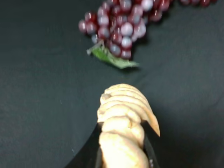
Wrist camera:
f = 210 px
pixel 80,35 distance from lens: 358 mm.
pixel 88,52 distance from lens: 354 mm.
depth of pixel 101,76: 350 mm.
pixel 55,6 z distance from camera: 360 mm.
depth of pixel 29,5: 352 mm.
depth reading for pixel 111,22: 330 mm.
camera-to-pixel 79,140 distance: 322 mm.
pixel 101,76 distance from pixel 55,6: 140 mm.
